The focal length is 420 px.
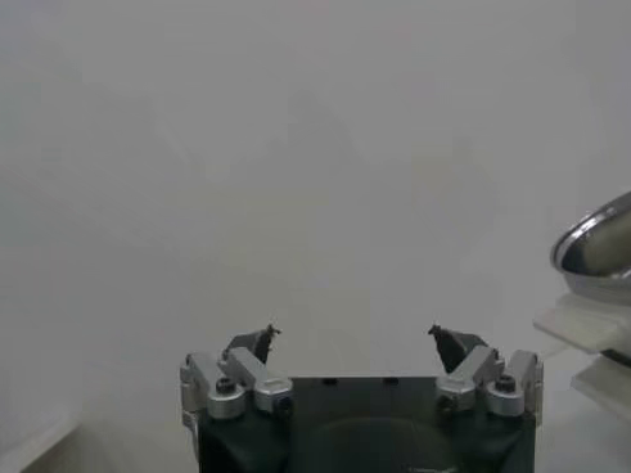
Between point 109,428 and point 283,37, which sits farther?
point 109,428

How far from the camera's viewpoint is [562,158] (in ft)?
1.937

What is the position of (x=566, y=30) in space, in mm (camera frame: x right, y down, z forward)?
(350, -288, 573)

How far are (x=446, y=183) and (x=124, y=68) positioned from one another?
1.589ft

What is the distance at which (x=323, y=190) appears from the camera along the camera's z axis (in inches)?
24.04

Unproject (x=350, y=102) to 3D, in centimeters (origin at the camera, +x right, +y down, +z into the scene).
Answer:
(4.9, -18.9, 59.4)

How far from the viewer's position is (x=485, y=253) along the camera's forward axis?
2.010ft

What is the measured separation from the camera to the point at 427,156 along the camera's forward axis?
599 millimetres

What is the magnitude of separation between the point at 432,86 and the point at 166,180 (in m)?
0.402

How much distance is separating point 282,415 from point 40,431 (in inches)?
27.36

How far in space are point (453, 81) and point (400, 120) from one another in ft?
0.297

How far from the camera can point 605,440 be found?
0.449 metres

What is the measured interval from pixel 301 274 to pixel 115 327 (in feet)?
0.958

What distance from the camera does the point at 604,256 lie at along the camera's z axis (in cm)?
39.6

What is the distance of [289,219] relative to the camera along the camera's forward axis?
61.7cm

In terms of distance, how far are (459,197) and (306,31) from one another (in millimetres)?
317

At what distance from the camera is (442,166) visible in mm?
599

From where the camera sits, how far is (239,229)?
0.621 m

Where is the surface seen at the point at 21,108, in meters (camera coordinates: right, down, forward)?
(-0.418, -0.182, 0.612)
